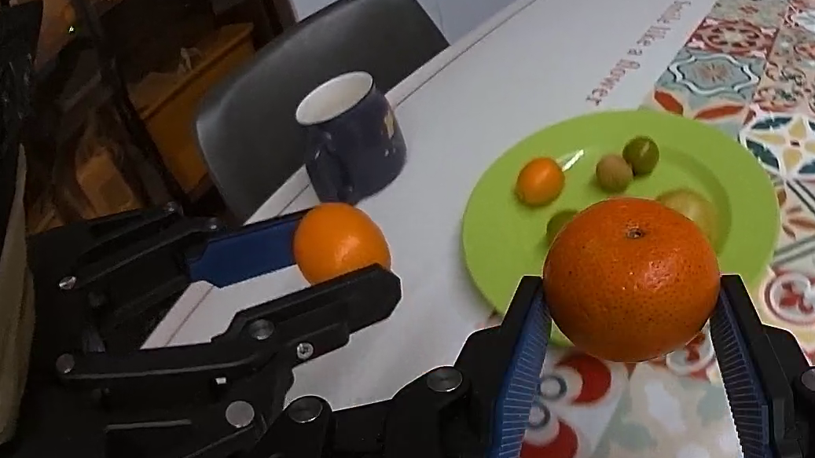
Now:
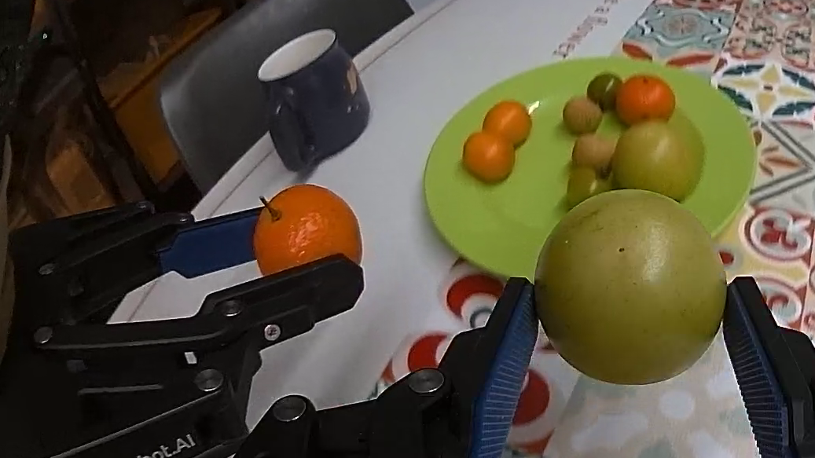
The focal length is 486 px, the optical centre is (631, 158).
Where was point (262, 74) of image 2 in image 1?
[300, 116]
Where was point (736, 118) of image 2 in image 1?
[762, 180]
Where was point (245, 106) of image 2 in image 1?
[282, 139]
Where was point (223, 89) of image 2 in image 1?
[259, 120]
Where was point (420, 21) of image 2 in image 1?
[454, 55]
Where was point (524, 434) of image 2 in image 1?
out of view
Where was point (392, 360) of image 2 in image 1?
hidden
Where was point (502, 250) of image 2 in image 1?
hidden
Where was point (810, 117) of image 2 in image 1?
out of view
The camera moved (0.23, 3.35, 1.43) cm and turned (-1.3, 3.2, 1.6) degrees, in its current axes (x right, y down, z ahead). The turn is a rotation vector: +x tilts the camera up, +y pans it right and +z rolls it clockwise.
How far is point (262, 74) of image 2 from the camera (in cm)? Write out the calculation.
Match in image 1: (300, 116)
Lens distortion: too large to triangulate
Estimated depth ≈ 31.2 cm
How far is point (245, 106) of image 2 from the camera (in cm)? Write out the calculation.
Match in image 1: (282, 139)
Lens distortion: too large to triangulate
Estimated depth ≈ 39.8 cm
